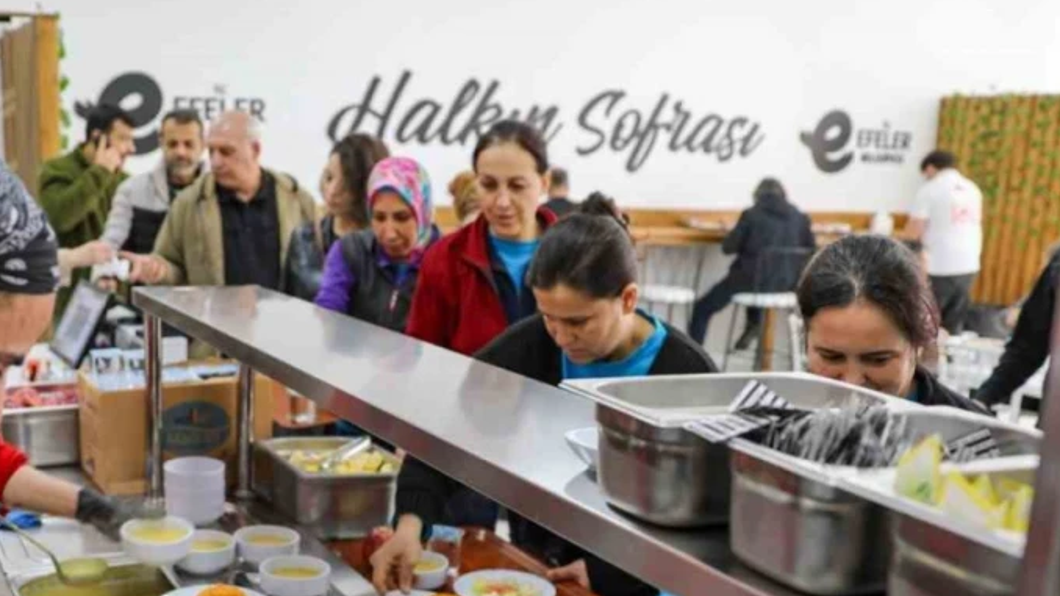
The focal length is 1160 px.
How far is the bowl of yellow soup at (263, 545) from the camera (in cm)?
249.2
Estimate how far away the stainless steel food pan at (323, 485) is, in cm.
277.7
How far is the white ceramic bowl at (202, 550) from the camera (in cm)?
241.6
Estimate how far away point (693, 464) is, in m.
1.003
